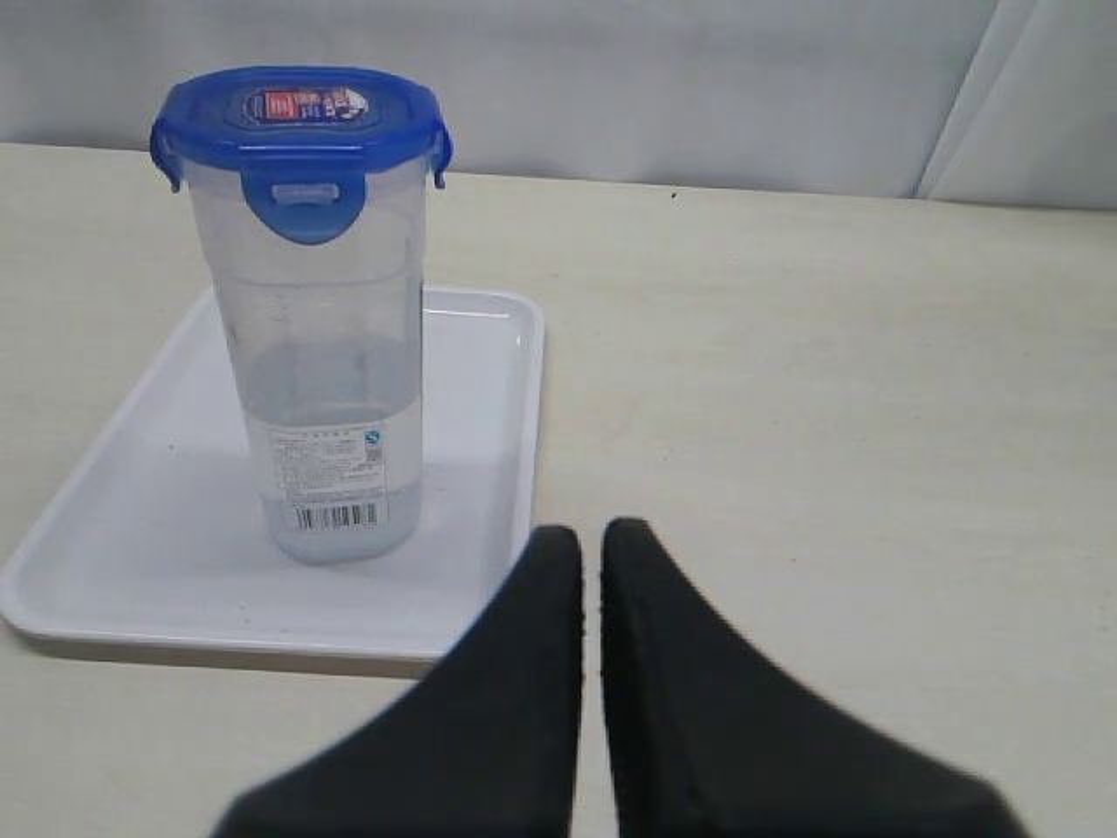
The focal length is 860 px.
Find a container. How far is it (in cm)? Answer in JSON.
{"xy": [304, 164], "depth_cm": 24.5}
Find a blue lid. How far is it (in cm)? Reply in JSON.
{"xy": [276, 126], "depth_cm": 25.4}
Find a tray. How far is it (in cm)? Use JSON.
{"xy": [152, 550], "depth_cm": 36.3}
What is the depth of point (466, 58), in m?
0.66
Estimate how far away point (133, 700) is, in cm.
30.9
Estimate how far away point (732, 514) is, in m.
0.41
